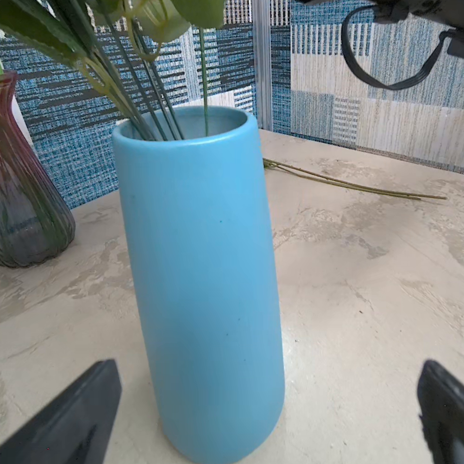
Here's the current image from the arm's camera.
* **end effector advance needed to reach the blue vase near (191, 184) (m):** 0.063
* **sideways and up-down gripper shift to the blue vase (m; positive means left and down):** (+0.030, -0.032)
